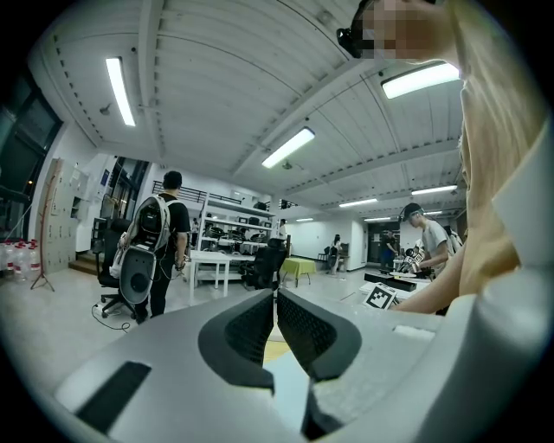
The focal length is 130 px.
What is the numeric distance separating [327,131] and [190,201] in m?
7.690

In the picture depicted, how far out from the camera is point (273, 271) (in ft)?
6.405

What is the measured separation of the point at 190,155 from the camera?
259.8 cm

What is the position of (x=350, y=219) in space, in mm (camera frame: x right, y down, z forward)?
(3108, -148, 5211)

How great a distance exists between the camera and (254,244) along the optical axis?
3.053 m

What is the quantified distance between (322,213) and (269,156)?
4.377 m

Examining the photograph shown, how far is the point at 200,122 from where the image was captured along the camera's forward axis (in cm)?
170.0

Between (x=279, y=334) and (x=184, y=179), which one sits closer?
(x=279, y=334)

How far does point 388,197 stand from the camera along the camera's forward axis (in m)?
3.566

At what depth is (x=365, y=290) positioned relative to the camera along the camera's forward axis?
2.747ft

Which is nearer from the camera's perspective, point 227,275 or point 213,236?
point 227,275

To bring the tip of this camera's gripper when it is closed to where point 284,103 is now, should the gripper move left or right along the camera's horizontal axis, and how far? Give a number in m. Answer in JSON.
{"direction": "right", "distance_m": 0.079}

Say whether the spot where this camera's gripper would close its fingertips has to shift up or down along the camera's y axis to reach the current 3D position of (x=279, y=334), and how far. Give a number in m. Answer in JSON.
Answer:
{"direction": "down", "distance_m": 0.367}

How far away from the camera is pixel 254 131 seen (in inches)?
78.30

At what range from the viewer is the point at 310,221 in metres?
6.093

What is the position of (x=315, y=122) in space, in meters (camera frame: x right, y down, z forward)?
(0.581, -1.557, 1.690)

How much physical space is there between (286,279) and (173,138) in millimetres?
4583

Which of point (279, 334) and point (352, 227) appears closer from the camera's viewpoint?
point (279, 334)

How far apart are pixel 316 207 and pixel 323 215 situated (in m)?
0.944

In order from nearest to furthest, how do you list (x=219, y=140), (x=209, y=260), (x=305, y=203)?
(x=209, y=260)
(x=219, y=140)
(x=305, y=203)

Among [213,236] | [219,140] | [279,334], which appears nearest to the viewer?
[279,334]

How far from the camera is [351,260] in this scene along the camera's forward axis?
205.05 inches

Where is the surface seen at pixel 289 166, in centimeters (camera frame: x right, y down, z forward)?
(22.0, -107.1, 236.2)

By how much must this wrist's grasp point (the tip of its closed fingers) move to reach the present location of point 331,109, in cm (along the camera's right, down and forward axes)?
(74.8, -164.4, 130.2)

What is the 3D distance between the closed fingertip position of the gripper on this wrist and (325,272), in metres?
5.683

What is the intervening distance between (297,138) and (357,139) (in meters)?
1.195

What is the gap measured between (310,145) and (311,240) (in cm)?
444.3
